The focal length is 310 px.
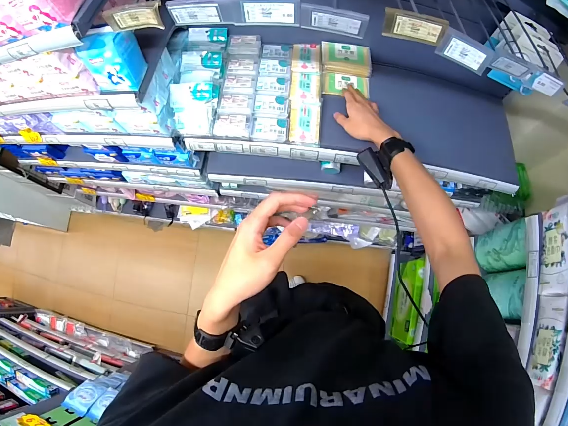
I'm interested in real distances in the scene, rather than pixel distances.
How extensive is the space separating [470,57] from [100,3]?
0.513 metres

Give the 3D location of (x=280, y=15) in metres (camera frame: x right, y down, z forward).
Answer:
(0.005, -0.235, 0.313)

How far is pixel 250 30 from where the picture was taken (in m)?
0.659

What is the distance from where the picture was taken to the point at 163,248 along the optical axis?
1.678 m

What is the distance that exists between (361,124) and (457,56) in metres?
0.268

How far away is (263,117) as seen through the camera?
0.651m

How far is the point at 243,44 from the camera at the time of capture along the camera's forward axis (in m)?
0.672

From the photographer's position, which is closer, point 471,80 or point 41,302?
point 471,80

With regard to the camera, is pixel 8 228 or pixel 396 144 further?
pixel 8 228

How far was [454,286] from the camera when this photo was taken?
35.3 cm

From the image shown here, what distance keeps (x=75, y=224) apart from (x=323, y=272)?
63.81 inches

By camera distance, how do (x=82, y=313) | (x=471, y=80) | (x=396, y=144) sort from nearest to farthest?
1. (x=396, y=144)
2. (x=471, y=80)
3. (x=82, y=313)

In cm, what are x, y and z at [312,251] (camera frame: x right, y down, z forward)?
(15.2, 20.0, 158.0)

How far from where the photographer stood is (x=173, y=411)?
0.248 meters

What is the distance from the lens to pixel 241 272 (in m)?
0.334

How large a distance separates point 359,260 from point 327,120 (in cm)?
108.5

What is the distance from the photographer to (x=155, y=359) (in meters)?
0.372

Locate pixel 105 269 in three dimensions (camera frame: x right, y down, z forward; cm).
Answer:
(-112.1, 35.8, 168.4)

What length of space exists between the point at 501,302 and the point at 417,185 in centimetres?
54.9

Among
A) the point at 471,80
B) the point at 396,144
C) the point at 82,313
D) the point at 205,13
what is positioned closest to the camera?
the point at 205,13

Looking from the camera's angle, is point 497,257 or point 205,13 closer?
point 205,13

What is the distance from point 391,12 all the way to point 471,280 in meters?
0.341

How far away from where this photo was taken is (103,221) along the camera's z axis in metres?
1.710
